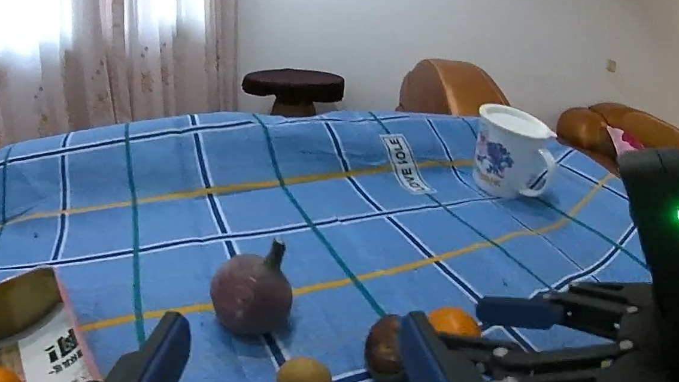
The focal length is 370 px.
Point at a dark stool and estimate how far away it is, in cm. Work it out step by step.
Location: (295, 88)
Opposite edges: (246, 92), (343, 92)
Size in the image = 343 - 246 = 97 px
Actual size: about 55.3 cm
Distance = focal length * actual size / size in the image = 370 * 55.3 / 97 = 210.9 cm
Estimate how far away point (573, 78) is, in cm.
194.4
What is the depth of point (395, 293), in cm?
25.5
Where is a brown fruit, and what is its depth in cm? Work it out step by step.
Location: (251, 296)
Opposite edges: (245, 254), (257, 333)
Size in the image = sqrt((257 - 245)^2 + (333 - 254)^2) = 80 px
Actual size: about 4.7 cm
Distance = focal length * actual size / size in the image = 370 * 4.7 / 80 = 21.7 cm
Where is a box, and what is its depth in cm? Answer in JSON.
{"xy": [26, 312], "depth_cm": 19.1}
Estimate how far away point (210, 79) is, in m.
2.095
